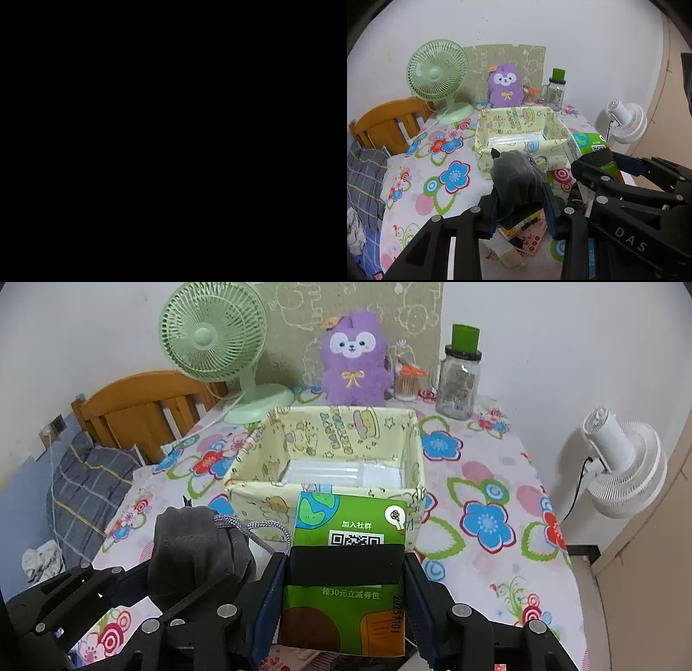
Question: Give me the range from the camera to the dark grey pouch at (517, 176). I need it in inches. No need to be exact. Spell it out.
Answer: four inches

Question: how far the dark grey pouch at (517, 176) from pixel (435, 126)
I need it in inches. No need to be exact. Spell it out.
Answer: nineteen inches

Question: is pixel (474, 108) nearer to camera compared to pixel (497, 221)
Answer yes or no.
Answer: no

Question: From this vantage point, how far off is pixel (435, 126)? I need it in inches. No need to be exact. Spell it out.
Answer: seventeen inches

Question: Give me the direct distance from pixel (509, 98) to pixel (474, 108). I need it in inches. No need to be exact. Spell it out.
Answer: seven inches

Question: From the camera, how far is pixel (568, 55)? I need it in inches. No need to be exact. Spell it out.
Answer: twenty inches

